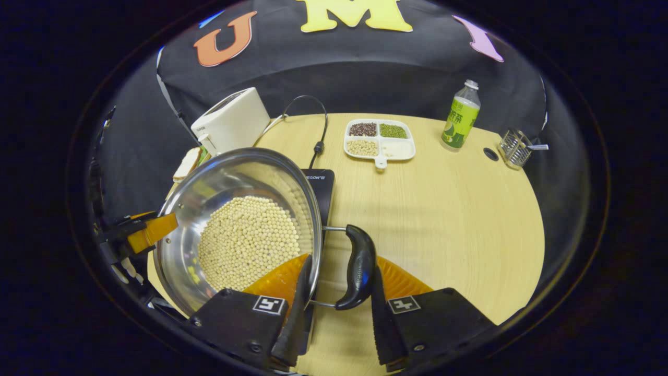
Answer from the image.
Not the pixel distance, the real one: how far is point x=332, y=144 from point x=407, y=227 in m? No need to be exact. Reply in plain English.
Around 0.26 m, point to point.
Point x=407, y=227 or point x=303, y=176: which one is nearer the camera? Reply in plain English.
Point x=303, y=176 is the nearer one.
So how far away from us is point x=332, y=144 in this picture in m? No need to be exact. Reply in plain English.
About 0.37 m.
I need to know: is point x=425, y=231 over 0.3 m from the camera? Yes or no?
No
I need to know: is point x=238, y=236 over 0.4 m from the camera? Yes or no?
No
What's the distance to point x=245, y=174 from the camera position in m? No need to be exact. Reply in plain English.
Close to 0.22 m.
